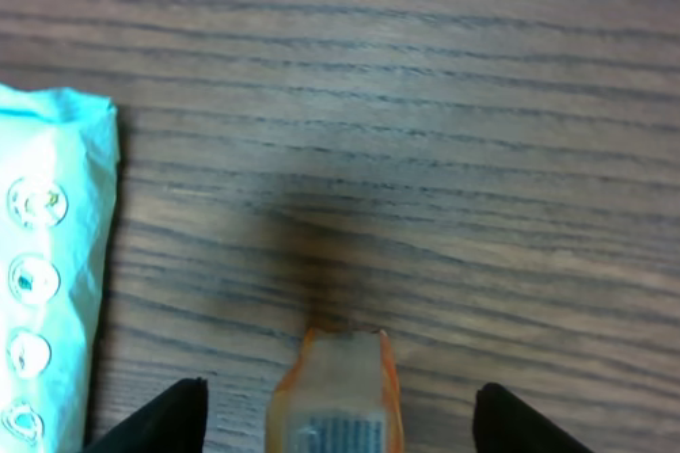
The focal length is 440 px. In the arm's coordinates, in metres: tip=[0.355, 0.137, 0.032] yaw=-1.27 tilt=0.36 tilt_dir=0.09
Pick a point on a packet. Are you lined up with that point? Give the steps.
Packet: at (14, 148)
Spot straight below the gripper: (343, 403)
Gap right in the image ≈ -0.077 m
Gap up in the image ≈ 0.055 m
Image right, in the arm's axes = (cos(yaw), sin(yaw)) = (cos(-1.27), sin(-1.27)) = (0.296, -0.955)
Image up, in the arm's axes = (-sin(yaw), cos(yaw)) = (0.955, 0.296)
Move = gap right · image right + gap up · image up = -0.077 · (0.296, -0.955) + 0.055 · (0.955, 0.296) = (0.030, 0.090) m
Target = tip + move = (0.355, 0.137) + (0.030, 0.090) = (0.385, 0.227) m
Length of the move = √(0.030² + 0.090²) = 0.095 m
Lined up (within 0.02 m)? 0.095 ≥ 0.02, so no
